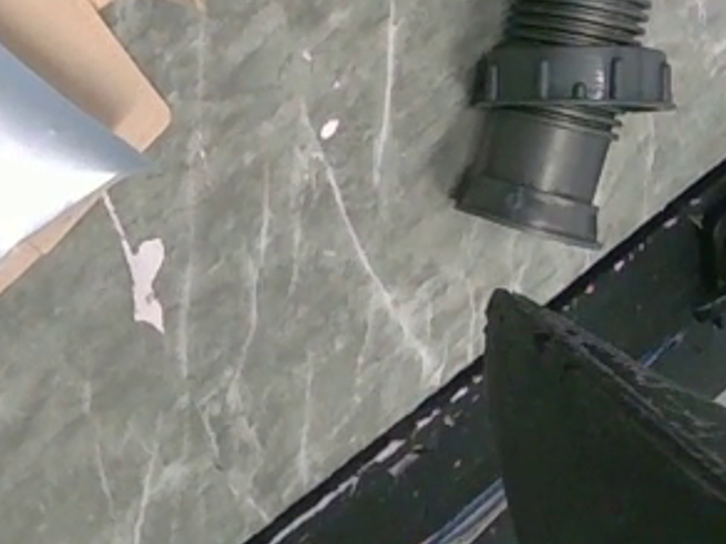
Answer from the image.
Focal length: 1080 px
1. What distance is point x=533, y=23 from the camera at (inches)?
Roughly 15.2 in from the viewpoint.
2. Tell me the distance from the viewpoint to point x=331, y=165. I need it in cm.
37.8 cm or so.
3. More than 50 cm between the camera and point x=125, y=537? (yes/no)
No.
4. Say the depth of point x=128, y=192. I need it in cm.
The depth is 32.6 cm.
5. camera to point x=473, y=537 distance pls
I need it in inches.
About 19.4 in.
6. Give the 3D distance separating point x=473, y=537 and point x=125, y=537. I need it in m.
That's roughly 0.179 m.
